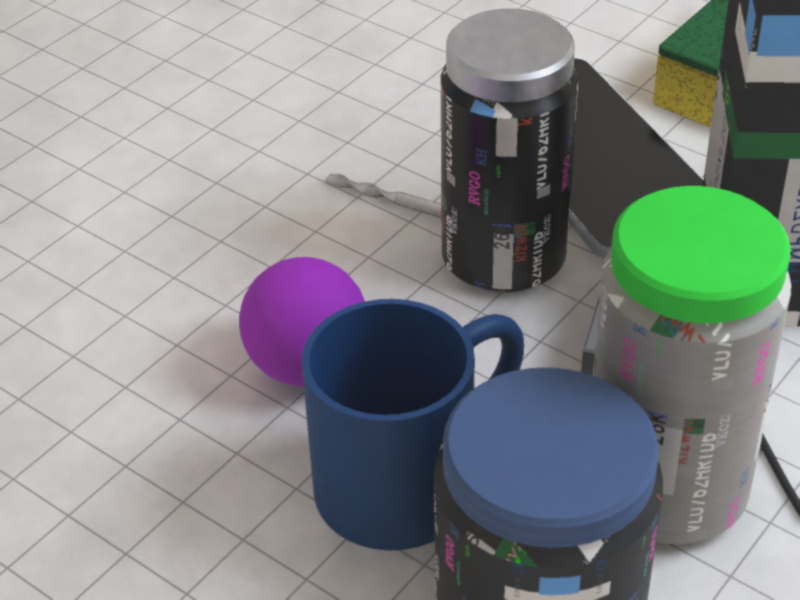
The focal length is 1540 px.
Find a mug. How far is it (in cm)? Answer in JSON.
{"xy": [389, 377], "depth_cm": 66.2}
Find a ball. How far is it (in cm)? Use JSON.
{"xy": [291, 312], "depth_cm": 67.0}
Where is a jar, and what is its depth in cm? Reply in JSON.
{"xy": [507, 148], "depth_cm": 68.7}
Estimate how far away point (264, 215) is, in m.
0.801
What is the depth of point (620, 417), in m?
0.562
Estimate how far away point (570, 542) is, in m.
0.533
